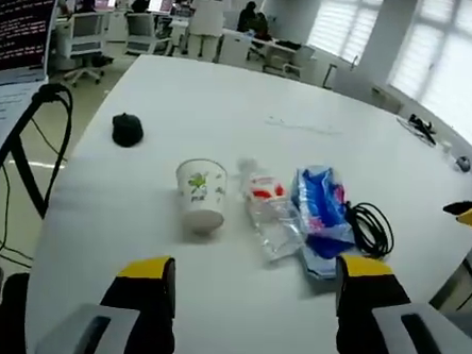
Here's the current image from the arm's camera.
### Coming at the white paper cup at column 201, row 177 from the same side as the black mouse: is that the right or left in the camera image?
Left.

### If you cut the photo vertically between the white paper cup and the black mouse, would the black mouse be on the right-hand piece?
No.

